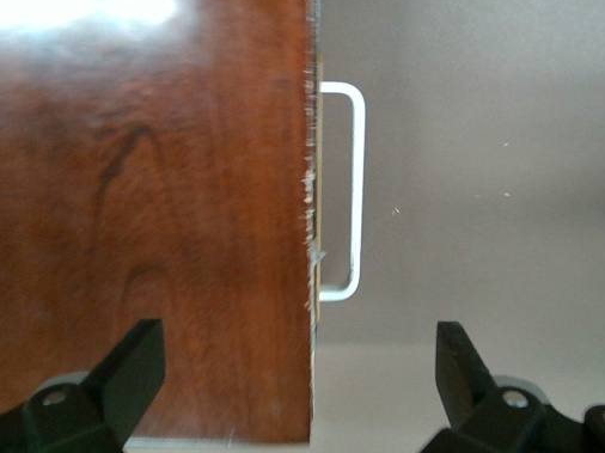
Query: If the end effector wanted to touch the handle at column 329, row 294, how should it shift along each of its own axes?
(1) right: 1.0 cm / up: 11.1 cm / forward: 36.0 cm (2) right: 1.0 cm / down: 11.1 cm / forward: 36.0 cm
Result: (2) right: 1.0 cm / down: 11.1 cm / forward: 36.0 cm
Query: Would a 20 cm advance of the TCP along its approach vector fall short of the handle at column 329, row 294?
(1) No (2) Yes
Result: (2) Yes
